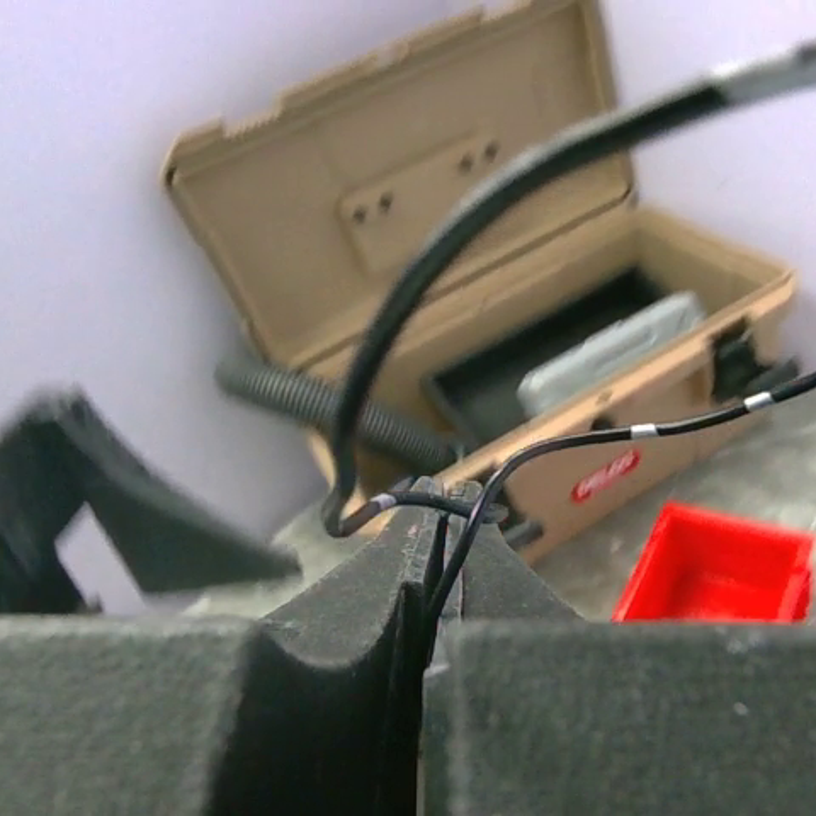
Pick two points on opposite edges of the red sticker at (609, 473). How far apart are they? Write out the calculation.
Actual size ≈ 7.5 cm
Edges: (571, 498), (639, 455)
Size in the image = sqrt((639 - 571)^2 + (498 - 455)^2) = 80 px
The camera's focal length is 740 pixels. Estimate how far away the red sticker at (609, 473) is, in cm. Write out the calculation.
Depth = focal length * actual size / size in the image = 740 * 7.5 / 80 = 69.4 cm
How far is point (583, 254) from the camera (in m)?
0.795
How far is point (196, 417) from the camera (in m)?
0.759
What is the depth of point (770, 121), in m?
0.653
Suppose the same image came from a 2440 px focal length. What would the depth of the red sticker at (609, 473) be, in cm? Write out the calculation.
Depth = focal length * actual size / size in the image = 2440 * 7.5 / 80 = 228.8 cm
